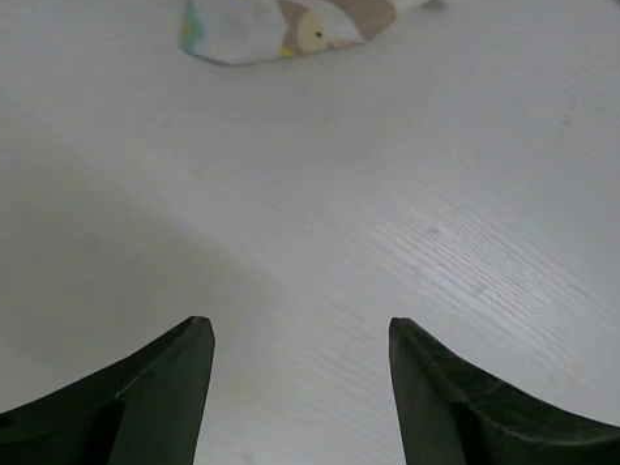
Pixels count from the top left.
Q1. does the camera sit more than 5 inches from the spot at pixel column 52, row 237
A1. yes

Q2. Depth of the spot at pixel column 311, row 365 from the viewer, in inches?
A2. 10.1 inches

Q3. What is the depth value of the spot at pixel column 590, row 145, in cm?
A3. 26.6 centimeters

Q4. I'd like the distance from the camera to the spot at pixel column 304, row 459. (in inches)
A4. 10.1 inches

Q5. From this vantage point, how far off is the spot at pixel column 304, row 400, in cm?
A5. 25.7 centimeters

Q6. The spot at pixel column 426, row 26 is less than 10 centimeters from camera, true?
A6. no

